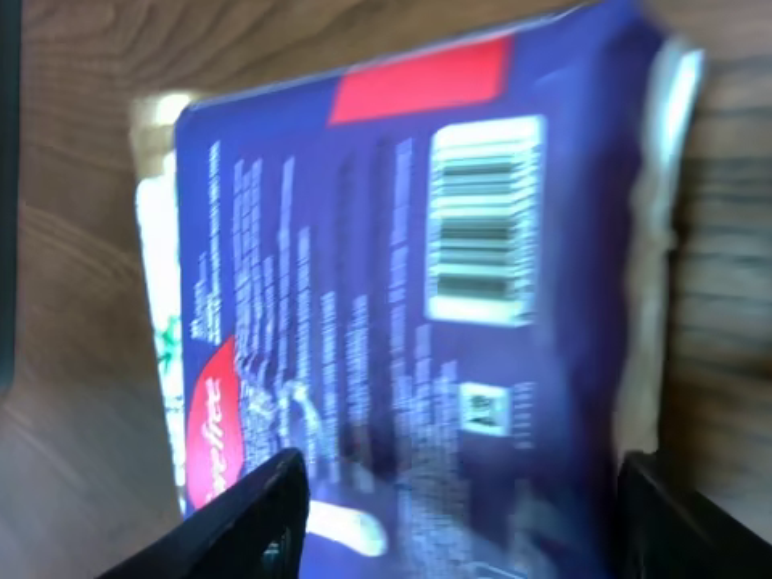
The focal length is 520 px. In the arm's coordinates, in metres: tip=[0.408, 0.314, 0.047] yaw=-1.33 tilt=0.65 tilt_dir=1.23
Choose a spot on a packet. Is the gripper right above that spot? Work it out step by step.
Packet: pixel (415, 290)
Where the gripper would land: (457, 478)
Error right in the picture ≈ -0.005 m
Error up in the picture ≈ 0.034 m
Picture right, in the arm's axes = (cos(yaw), sin(yaw)) = (cos(-1.33), sin(-1.33)) = (0.238, -0.971)
Picture up, in the arm's axes = (-sin(yaw), cos(yaw)) = (0.971, 0.238)
Move = error right × picture right + error up × picture up = -0.005 × (0.238, -0.971) + 0.034 × (0.971, 0.238) = (0.032, 0.013) m
New position = tip + move = (0.408, 0.314) + (0.032, 0.013) = (0.440, 0.327) m
Distance to move = √(0.032² + 0.013²) = 0.035 m
Lined up (within 0.02 m)? 0.035 ≥ 0.02, so no
